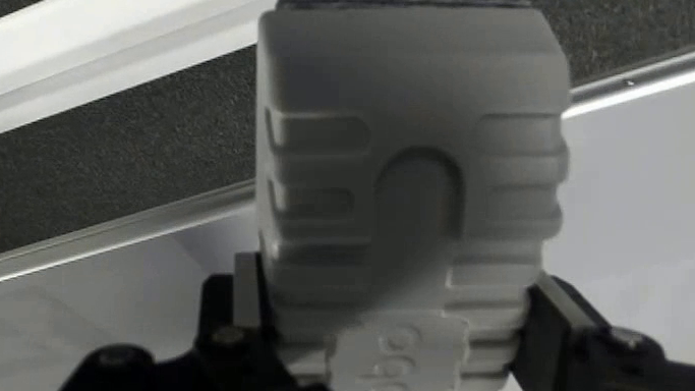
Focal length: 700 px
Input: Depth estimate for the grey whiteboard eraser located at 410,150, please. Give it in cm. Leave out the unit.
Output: 13.3
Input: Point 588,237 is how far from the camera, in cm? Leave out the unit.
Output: 43.1
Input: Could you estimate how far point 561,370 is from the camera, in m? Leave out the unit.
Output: 0.145
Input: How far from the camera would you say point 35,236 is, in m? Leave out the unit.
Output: 1.843
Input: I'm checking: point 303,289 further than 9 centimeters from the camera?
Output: Yes
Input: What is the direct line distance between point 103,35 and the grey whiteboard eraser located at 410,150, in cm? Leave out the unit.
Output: 53.7
